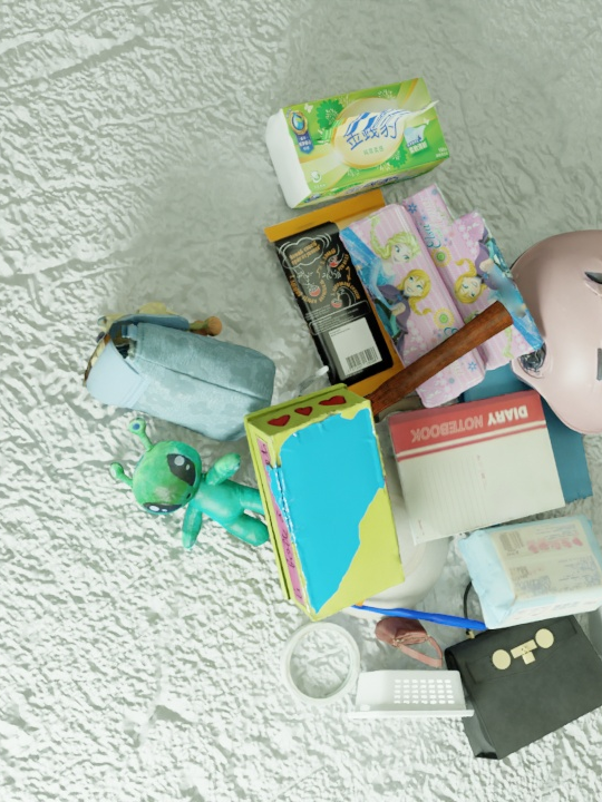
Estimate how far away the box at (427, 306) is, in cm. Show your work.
Endpoints: (382, 206), (473, 387)
Real size ≈ 23.2 cm
Size in pixels = √((473 - 382)² + (387 - 206)²) = 203 px
Focal length ≈ 1020 px
Distance from the camera = focal length × real size / size in pixels = 1020 × 23.2 / 203 = 116.6 cm
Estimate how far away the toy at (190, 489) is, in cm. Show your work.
Endpoints: (111, 467), (266, 526)
Real size ≈ 17.8 cm
Size in pixels = √((266 - 111)² + (526 - 467)²) = 166 px
Distance from the camera = focal length × real size / size in pixels = 1020 × 17.8 / 166 = 109.4 cm
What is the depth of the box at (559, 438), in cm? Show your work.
Endpoints: (476, 385), (591, 495)
Real size ≈ 19.9 cm
Size in pixels = √((591 - 476)² + (495 - 385)²) = 159 px
Distance from the camera = focal length × real size / size in pixels = 1020 × 19.9 / 159 = 127.7 cm
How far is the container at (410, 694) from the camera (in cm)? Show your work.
Endpoints: (348, 712), (472, 712)
Real size ≈ 14.0 cm
Size in pixels = 472 - 348 = 124 px
Distance from the camera = focal length × real size / size in pixels = 1020 × 14.0 / 124 = 115.2 cm
